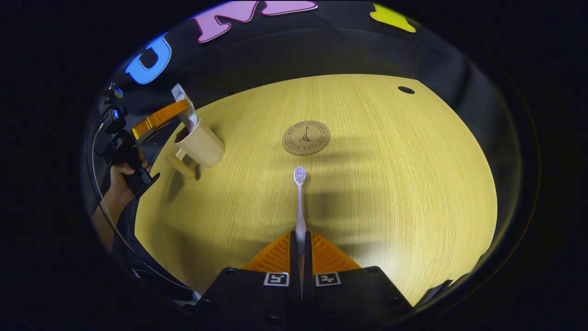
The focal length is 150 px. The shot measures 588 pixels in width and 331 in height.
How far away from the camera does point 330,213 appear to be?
189 millimetres

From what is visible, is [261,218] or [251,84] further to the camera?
[251,84]

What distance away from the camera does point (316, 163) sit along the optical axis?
24.0 centimetres

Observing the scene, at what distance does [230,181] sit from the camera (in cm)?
27.0

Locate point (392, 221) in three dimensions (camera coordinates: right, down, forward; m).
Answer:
(0.133, 0.079, 0.155)

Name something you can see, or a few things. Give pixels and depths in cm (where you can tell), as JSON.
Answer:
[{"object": "cup", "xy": [200, 145], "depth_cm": 25.4}, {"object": "toothbrush", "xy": [299, 206]}, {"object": "coaster", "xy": [305, 138], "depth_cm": 27.5}]

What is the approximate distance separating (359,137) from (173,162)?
0.379 meters

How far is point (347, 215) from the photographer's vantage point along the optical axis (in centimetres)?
18.1

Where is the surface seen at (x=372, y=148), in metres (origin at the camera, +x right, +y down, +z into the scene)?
(0.133, -0.040, 0.224)

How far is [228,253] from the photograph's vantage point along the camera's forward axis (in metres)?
0.188

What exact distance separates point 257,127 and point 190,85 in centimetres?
44.9

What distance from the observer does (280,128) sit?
1.036 feet

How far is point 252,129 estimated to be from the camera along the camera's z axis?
0.341 m

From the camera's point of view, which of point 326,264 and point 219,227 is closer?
point 326,264

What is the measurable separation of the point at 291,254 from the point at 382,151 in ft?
0.723

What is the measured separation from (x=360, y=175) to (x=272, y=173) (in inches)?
5.76

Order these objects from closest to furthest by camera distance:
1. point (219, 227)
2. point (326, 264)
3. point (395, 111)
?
point (326, 264) → point (219, 227) → point (395, 111)

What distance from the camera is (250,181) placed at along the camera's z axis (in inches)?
10.09
